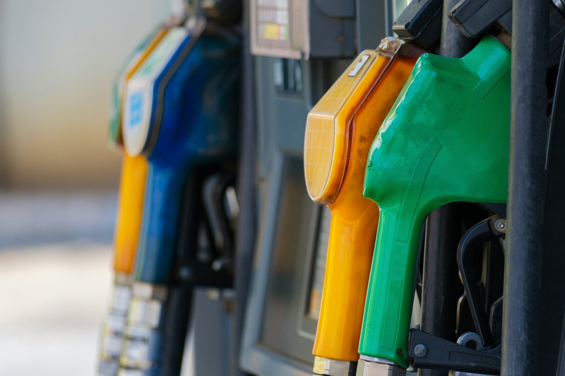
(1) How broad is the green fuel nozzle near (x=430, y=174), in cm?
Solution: 11.1 cm
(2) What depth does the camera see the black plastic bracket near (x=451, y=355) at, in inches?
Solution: 57.3 in
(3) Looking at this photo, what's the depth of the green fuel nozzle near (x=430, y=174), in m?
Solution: 1.434 m
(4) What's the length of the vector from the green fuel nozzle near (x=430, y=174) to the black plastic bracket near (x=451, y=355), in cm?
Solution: 14.6 cm
